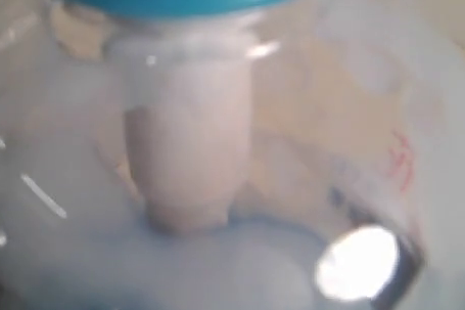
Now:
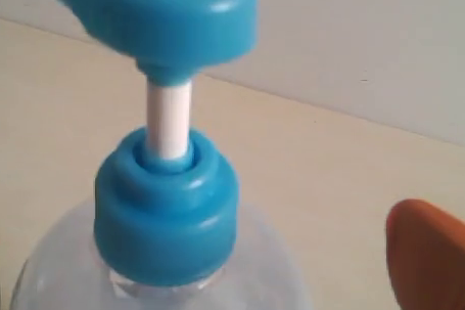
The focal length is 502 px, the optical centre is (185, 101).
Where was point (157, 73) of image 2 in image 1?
moved
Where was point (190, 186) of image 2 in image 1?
out of view
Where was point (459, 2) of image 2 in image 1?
out of view
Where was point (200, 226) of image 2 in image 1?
moved
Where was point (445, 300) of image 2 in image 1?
on the gripper
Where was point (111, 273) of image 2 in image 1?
moved
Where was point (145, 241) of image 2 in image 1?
moved
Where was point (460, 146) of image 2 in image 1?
out of view
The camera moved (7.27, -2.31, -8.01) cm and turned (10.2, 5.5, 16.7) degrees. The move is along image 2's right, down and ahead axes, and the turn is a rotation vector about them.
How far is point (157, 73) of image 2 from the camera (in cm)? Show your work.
In image 1: it moved, so can't triangulate
Estimated depth ≈ 9.5 cm
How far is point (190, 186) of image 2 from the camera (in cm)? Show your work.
In image 1: out of view, so can't triangulate
Estimated depth ≈ 10.9 cm
